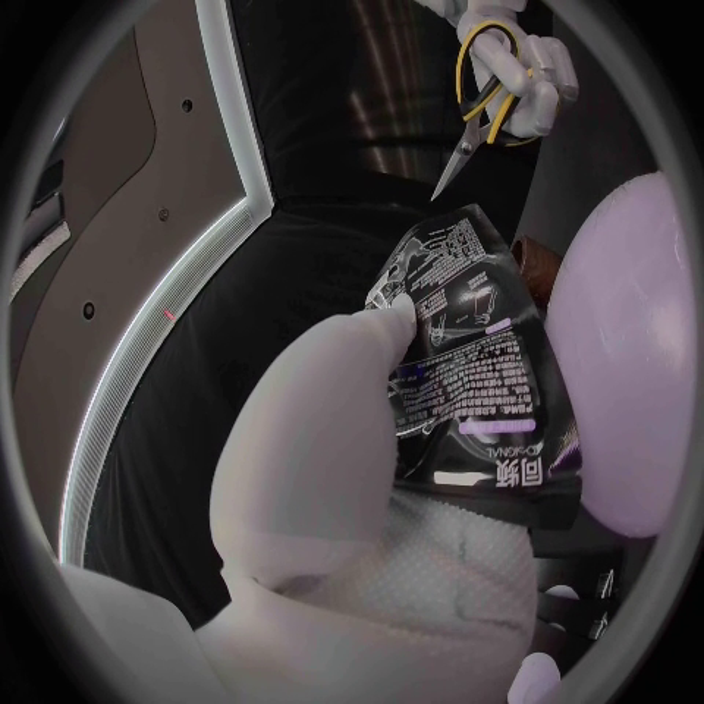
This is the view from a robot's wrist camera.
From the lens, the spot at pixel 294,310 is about 34.4 inches away.
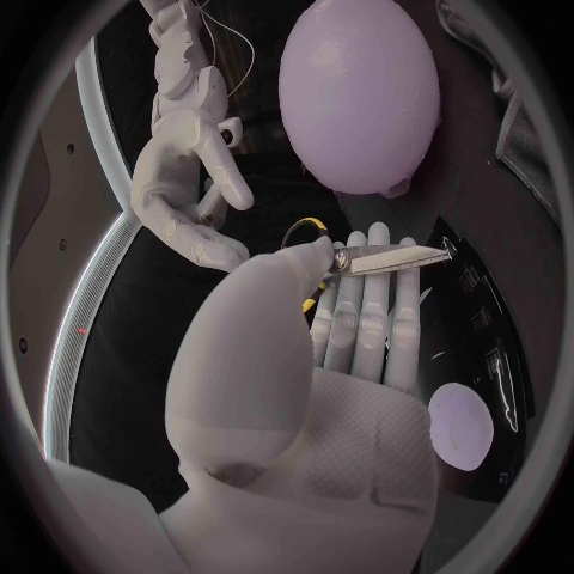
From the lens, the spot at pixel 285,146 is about 42.8 inches away.
